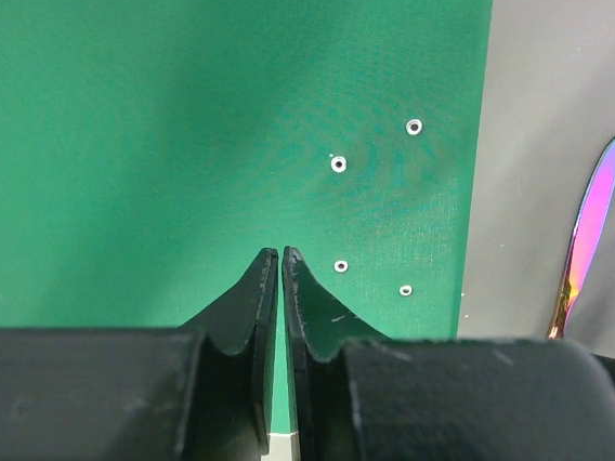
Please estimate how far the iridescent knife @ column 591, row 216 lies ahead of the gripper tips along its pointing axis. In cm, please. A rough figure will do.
10 cm
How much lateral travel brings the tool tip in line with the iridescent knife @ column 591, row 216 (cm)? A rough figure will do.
right: 21 cm
